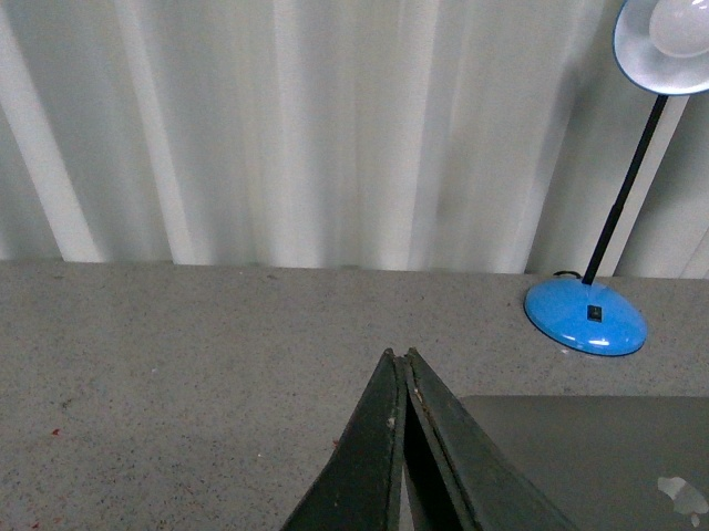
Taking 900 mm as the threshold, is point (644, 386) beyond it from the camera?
no

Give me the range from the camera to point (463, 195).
Roughly 59.2 cm.

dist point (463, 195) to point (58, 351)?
My estimate is 50.8 cm.

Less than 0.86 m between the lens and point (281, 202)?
yes

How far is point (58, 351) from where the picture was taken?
The depth is 45.2 cm.

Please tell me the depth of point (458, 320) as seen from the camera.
Roughly 52.2 cm.

